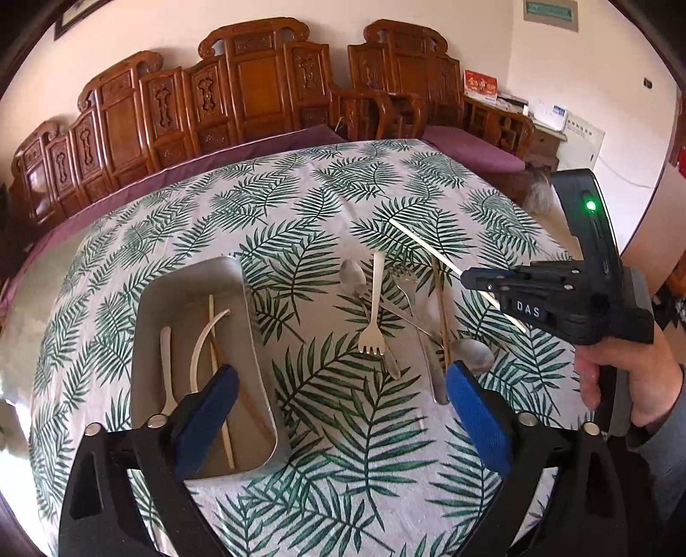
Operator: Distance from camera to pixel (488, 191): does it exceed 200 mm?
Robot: yes
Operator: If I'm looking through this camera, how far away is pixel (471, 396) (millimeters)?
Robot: 88 mm or so.
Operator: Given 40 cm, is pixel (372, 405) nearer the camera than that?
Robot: yes
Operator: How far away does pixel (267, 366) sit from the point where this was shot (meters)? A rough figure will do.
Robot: Maybe 0.22 m.
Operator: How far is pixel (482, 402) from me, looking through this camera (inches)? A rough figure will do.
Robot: I'd estimate 3 in.
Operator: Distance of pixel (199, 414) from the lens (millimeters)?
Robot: That's 77 mm.
